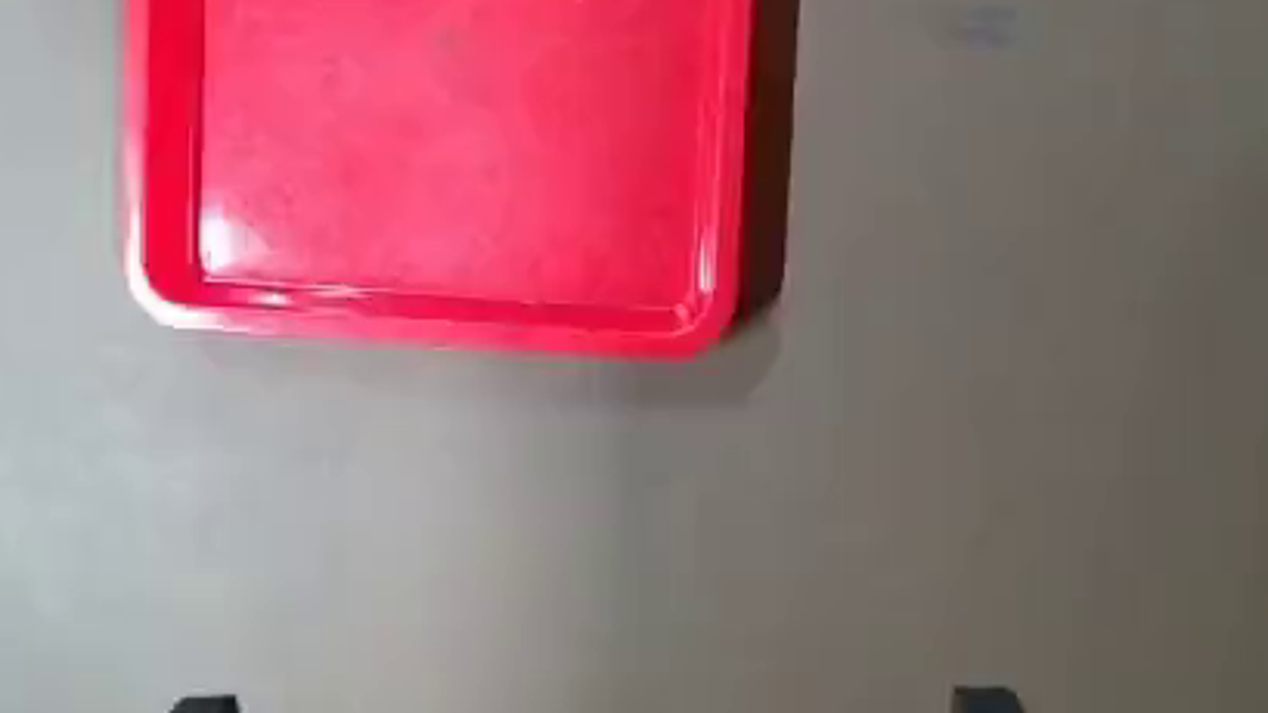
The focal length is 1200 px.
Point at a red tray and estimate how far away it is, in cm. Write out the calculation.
Position in the image: (438, 60)
Endpoints: (128, 94), (745, 94)
Size in pixels = 745 - 128 = 617 px
True size: about 32.8 cm
Distance from the camera = focal length * true size / size in pixels = 1200 * 32.8 / 617 = 63.8 cm
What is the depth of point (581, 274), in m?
0.648
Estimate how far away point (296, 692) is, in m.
0.685
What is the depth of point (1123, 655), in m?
0.634
